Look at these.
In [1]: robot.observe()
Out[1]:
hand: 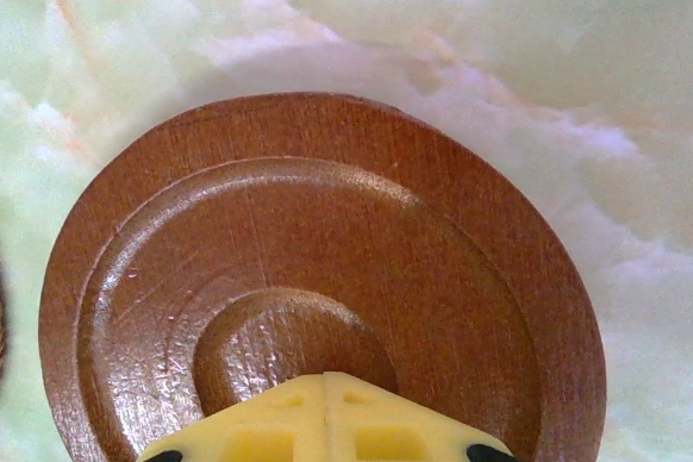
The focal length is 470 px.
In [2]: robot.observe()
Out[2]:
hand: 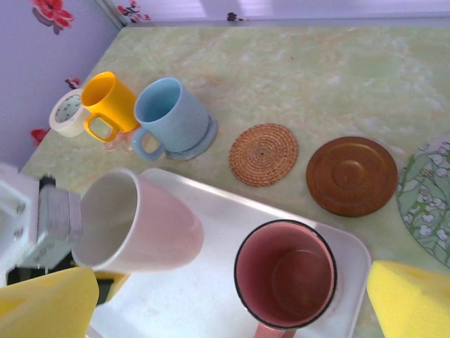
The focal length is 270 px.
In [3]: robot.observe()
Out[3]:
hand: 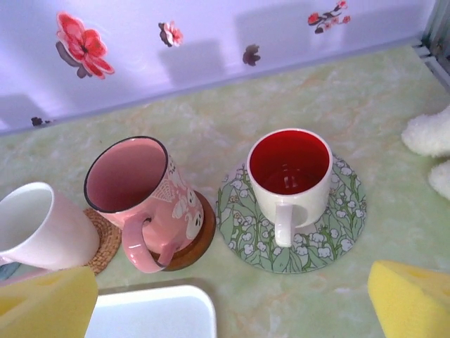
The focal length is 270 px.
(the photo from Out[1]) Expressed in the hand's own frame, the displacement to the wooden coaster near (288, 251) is 0.7 cm to the left, 3.1 cm up and 0.4 cm forward.
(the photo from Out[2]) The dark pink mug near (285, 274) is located 26.1 cm from the end effector's fingertips.
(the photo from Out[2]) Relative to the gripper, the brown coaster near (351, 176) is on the right.
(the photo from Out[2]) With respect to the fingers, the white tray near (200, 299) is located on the left.
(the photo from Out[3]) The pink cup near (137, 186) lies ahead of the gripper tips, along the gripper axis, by 20.3 cm.
